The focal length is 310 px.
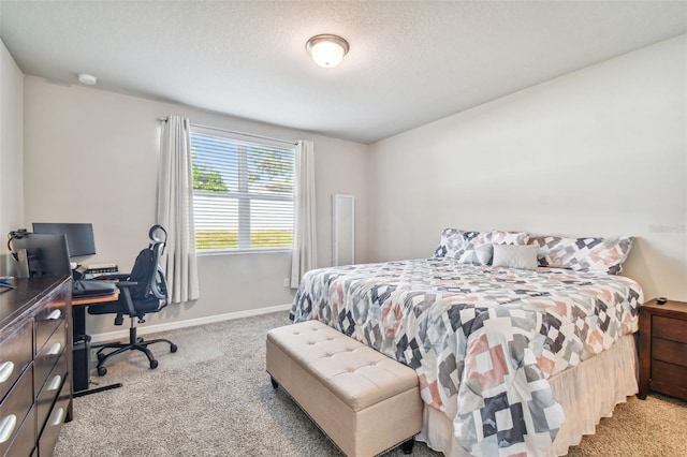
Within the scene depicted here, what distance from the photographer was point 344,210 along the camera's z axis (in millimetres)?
5039

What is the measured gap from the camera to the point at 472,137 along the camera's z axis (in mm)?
3773

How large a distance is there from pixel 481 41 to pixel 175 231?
347 cm

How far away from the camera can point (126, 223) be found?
3355mm

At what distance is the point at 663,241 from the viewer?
241cm

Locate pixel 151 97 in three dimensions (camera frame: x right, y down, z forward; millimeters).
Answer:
(-2068, -1419, 3391)

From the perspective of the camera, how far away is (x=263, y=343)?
3145mm

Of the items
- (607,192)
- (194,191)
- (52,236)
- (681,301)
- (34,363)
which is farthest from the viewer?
(194,191)

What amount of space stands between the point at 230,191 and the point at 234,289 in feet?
4.11

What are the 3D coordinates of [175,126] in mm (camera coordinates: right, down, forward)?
(-1891, -1154, 3537)

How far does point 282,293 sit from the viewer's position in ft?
14.5

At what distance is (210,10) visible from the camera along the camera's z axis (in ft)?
6.73

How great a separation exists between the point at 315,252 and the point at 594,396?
134 inches

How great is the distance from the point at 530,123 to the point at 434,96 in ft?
3.35

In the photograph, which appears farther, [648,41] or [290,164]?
[290,164]

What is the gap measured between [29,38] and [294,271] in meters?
3.33

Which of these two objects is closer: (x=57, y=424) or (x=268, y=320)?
(x=57, y=424)

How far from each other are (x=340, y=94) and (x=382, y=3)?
1.38 meters

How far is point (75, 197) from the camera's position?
3.11m

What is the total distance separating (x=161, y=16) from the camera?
2.11m

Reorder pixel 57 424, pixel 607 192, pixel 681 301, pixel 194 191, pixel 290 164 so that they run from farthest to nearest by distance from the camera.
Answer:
pixel 290 164, pixel 194 191, pixel 607 192, pixel 681 301, pixel 57 424

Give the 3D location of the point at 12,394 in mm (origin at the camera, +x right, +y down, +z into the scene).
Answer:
(-1056, 529, 1002)

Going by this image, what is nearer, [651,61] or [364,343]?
[364,343]
